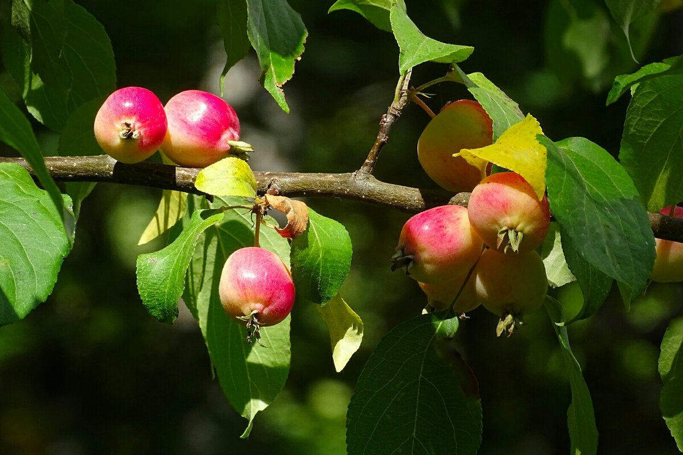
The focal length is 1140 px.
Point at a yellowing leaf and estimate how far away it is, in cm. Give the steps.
Position in the image: (516, 153)
Opposite edges: (460, 150), (546, 161)
Apparent size = √((546 - 460)² + (161 - 150)²) = 87 px
Actual size ≈ 2.7 cm
Distance = focal length × actual size / apparent size = 1140 × 2.7 / 87 = 35.4 cm
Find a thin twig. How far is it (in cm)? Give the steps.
Position in the image: (387, 123)
Opposite edges: (364, 174), (412, 69)
Apparent size = √((412 - 364)² + (174 - 69)²) = 115 px
Actual size ≈ 4.2 cm
Distance = focal length × actual size / apparent size = 1140 × 4.2 / 115 = 41.6 cm
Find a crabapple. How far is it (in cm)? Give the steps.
Position in the image: (256, 288)
Opposite edges: (245, 247), (266, 325)
Apparent size = √((266 - 245)² + (325 - 247)²) = 81 px
Actual size ≈ 2.7 cm
Distance = focal length × actual size / apparent size = 1140 × 2.7 / 81 = 38.0 cm
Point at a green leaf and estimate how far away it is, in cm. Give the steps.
Position in the image: (225, 333)
Opposite edges: (216, 198), (247, 433)
Apparent size = √((247 - 216)² + (433 - 198)²) = 237 px
Actual size ≈ 9.3 cm
Distance = focal length × actual size / apparent size = 1140 × 9.3 / 237 = 44.7 cm
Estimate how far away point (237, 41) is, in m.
0.439
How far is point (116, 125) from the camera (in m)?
0.396
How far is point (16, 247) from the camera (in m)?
0.363
